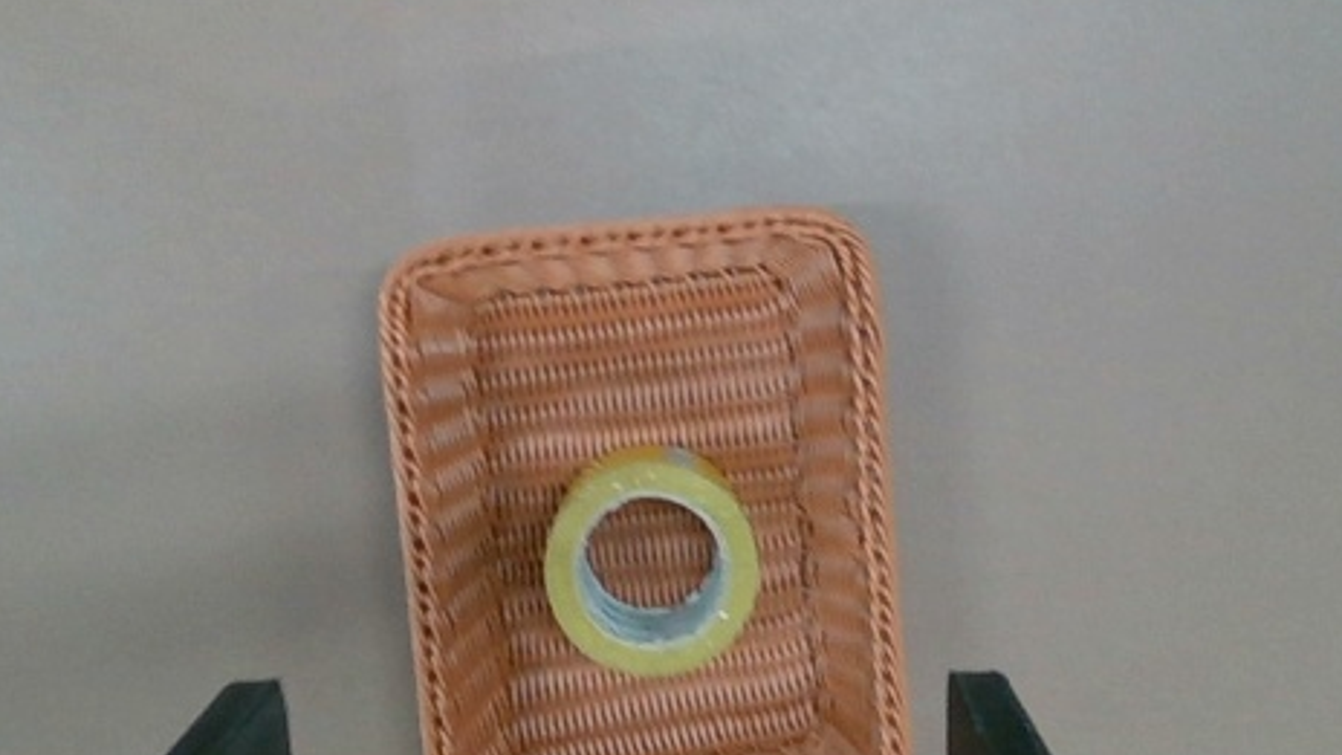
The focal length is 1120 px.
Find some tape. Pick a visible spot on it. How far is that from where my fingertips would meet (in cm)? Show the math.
Where the fingertips would meet: pixel (618, 695), depth ≈ 16.4 cm
Tape: pixel (631, 637), depth ≈ 58.0 cm
Forward = object depth - fingertip depth = 58.0 - 16.4 = 41.6 cm
Right of the fingertips ≈ -2.1 cm
Down from the fingertips ≈ 12.2 cm
Total distance = √(forward² + right² + down²) = √(41.6² + (-2.1)² + 12.2²) = 43.4 cm
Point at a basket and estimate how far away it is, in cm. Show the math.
Location: (707, 334)
Opposite edges: (408, 577), (891, 529)
Size in the image = √((891 - 408)² + (577 - 529)²) = 485 px
Physical size ≈ 23.9 cm
Distance = focal length · physical size / size in the image = 1120 · 23.9 / 485 = 55.2 cm
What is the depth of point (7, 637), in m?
0.599
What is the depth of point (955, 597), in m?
0.624
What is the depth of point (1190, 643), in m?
0.631
